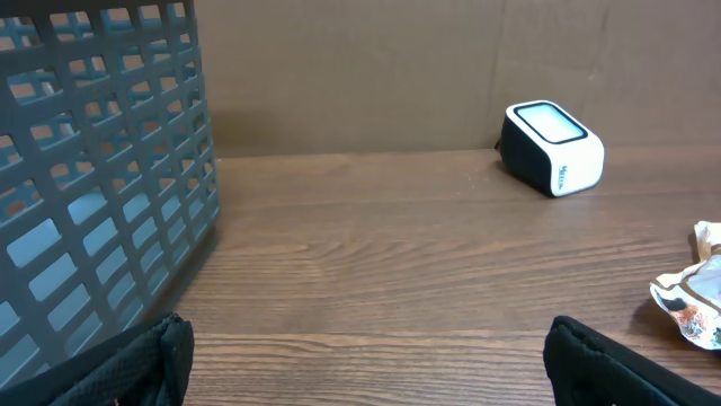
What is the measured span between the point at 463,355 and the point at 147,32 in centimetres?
32.7

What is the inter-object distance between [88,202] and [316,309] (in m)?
0.189

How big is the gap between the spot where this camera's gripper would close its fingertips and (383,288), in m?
0.254

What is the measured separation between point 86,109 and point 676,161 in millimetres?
705

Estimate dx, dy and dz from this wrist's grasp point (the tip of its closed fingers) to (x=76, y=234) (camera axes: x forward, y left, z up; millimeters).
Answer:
(110, 161, 17)

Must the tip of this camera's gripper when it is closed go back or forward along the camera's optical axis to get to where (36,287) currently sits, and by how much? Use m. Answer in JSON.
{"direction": "forward", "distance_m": 0.097}

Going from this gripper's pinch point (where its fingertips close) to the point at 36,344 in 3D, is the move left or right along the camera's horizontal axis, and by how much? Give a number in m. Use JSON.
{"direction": "left", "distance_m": 0.167}

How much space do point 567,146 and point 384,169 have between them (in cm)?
24.9

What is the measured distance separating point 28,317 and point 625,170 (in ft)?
2.138

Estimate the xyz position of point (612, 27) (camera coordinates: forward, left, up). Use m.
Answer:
(0.513, -0.355, 0.250)

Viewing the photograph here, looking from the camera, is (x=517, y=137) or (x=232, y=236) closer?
(x=232, y=236)

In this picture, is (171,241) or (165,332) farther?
(171,241)

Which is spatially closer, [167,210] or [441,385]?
[441,385]

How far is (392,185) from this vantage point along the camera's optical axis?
0.521 meters

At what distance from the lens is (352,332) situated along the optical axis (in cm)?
30.3

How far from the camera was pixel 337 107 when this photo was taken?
0.604 meters

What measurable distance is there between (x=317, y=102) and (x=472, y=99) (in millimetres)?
250

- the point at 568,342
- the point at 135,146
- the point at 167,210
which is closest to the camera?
the point at 568,342

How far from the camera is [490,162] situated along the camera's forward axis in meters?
0.567

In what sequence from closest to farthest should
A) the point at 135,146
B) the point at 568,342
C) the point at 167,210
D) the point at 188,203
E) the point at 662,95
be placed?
1. the point at 568,342
2. the point at 135,146
3. the point at 167,210
4. the point at 188,203
5. the point at 662,95

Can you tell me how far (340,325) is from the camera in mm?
309

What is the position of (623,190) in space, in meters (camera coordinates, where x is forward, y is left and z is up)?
(0.478, -0.345, 0.019)

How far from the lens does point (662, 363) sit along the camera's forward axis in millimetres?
263

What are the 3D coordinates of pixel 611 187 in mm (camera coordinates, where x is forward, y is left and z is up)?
(483, -332, 22)

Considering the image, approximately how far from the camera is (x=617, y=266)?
1.157 ft

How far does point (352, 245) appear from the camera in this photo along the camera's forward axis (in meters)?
0.404

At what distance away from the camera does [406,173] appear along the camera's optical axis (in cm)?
55.1
